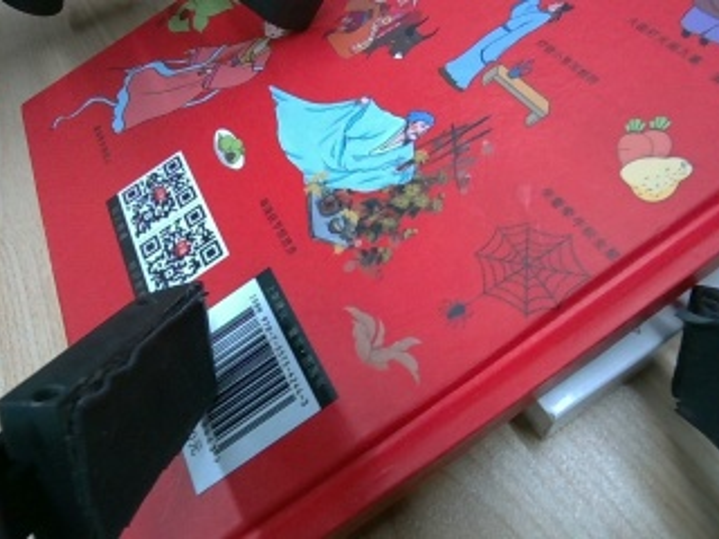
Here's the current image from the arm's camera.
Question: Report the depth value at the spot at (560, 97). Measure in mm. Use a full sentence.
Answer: The camera sees the spot at (560, 97) at a depth of 94 mm.

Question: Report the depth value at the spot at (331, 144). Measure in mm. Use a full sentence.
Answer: The camera sees the spot at (331, 144) at a depth of 107 mm.

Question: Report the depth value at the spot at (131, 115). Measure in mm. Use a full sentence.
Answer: The camera sees the spot at (131, 115) at a depth of 144 mm.

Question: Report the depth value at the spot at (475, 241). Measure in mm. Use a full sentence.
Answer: The camera sees the spot at (475, 241) at a depth of 87 mm.

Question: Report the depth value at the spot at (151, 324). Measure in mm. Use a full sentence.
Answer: The camera sees the spot at (151, 324) at a depth of 72 mm.

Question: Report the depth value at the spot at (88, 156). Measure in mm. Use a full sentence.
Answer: The camera sees the spot at (88, 156) at a depth of 142 mm.

